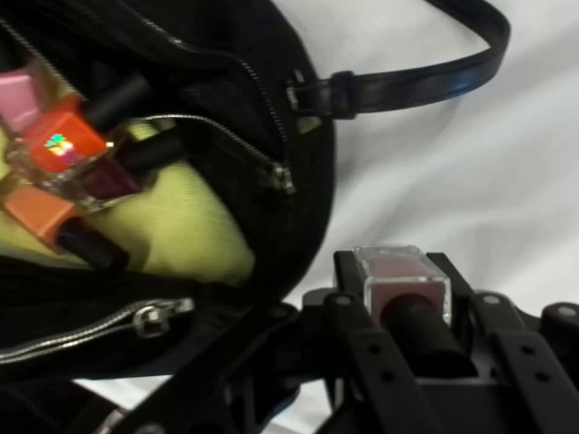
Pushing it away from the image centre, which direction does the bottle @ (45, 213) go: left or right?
left

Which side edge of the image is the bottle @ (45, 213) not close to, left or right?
right

